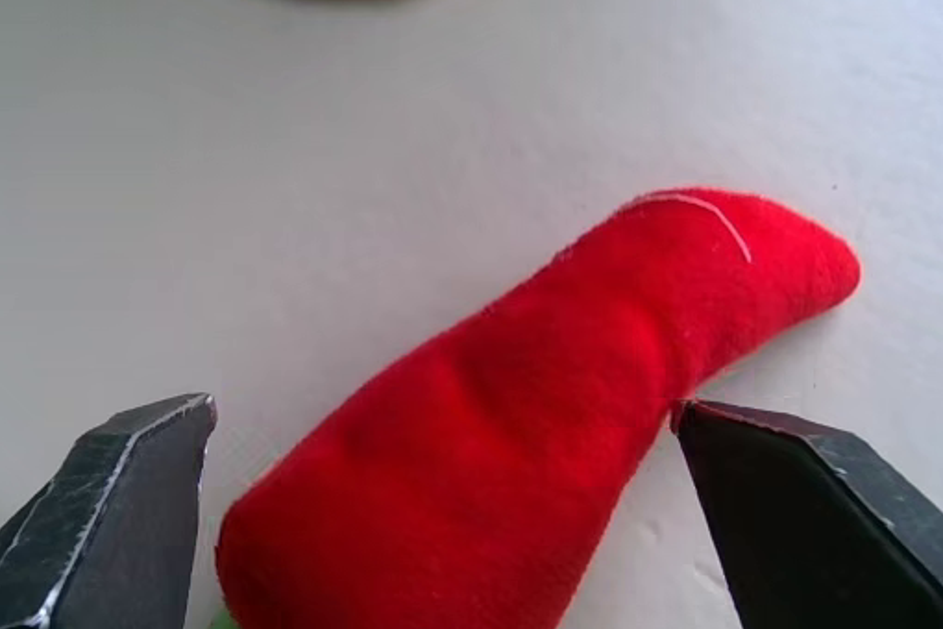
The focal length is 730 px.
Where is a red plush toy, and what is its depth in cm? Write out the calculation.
Position in the image: (520, 448)
Opposite edges: (389, 364), (585, 571)
Size in pixels = √((585 - 389)² + (571 - 364)²) = 285 px
True size ≈ 4.2 cm
Distance from the camera = focal length · true size / size in pixels = 730 · 4.2 / 285 = 10.8 cm
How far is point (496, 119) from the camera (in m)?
0.163
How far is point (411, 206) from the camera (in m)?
0.158
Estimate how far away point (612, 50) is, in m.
0.163
